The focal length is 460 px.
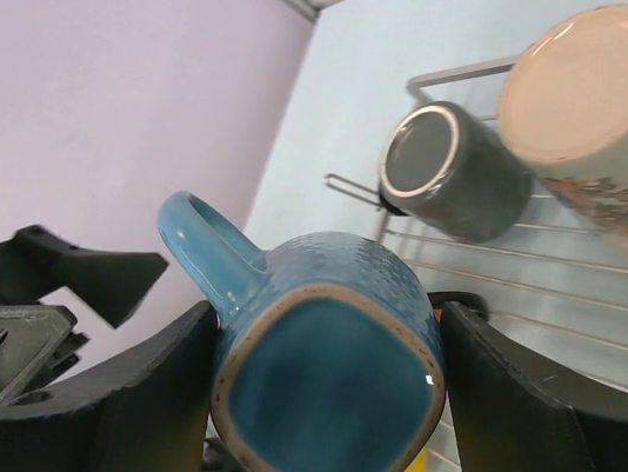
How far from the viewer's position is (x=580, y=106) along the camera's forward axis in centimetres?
18.6

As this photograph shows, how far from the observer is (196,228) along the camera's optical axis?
0.14 meters

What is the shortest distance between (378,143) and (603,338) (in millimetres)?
354

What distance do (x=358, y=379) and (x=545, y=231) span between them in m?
0.32

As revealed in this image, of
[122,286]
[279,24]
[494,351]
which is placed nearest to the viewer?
[494,351]

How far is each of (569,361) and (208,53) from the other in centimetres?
72.1

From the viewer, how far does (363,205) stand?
22.21 inches

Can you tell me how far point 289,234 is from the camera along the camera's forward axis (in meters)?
0.68

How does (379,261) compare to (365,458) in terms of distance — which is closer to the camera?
(365,458)

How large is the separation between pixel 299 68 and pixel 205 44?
0.19 m

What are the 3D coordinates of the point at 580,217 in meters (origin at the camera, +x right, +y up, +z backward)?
(0.141, 0.010, -0.236)

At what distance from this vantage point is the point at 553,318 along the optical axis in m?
0.34

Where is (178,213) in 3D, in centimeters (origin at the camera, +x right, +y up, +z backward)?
(-4.2, 0.7, -14.6)

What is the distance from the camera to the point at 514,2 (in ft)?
1.56

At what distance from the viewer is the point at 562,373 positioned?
8.2cm

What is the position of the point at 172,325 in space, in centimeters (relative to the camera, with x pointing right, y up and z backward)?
(-3.7, -2.3, -12.0)

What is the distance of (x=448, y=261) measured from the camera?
0.44 metres

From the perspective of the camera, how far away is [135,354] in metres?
0.10

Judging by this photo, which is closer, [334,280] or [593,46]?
[334,280]

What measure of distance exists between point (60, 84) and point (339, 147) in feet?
1.35

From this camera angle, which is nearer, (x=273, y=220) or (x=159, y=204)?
(x=273, y=220)

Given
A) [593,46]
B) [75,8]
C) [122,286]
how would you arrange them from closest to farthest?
1. [593,46]
2. [122,286]
3. [75,8]
